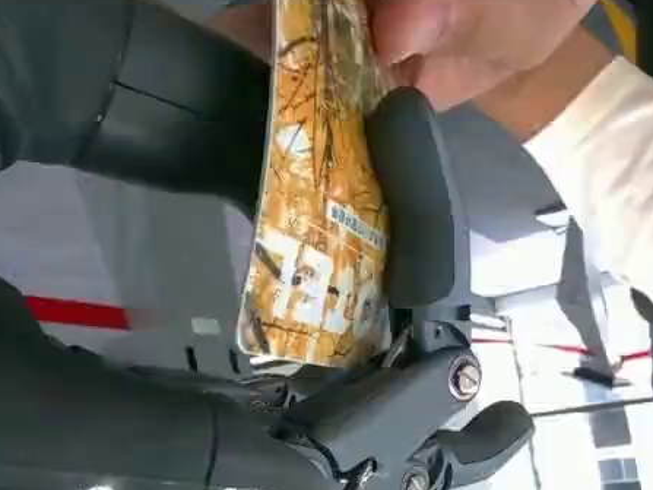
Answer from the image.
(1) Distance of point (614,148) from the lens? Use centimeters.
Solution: 47.7 centimeters
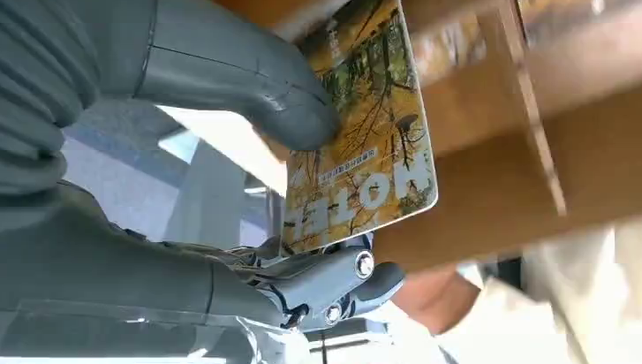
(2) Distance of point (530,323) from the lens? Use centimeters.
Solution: 52.2 centimeters
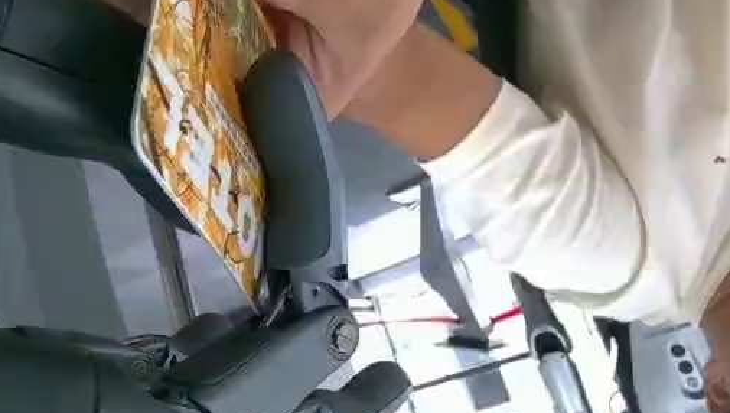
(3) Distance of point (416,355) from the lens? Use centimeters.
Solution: 594.2 centimeters
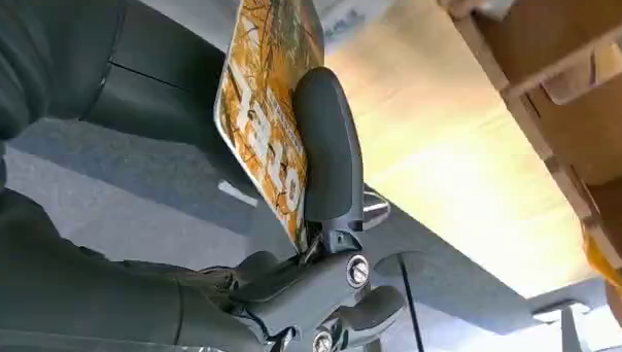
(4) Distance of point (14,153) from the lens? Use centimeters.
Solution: 129.3 centimeters
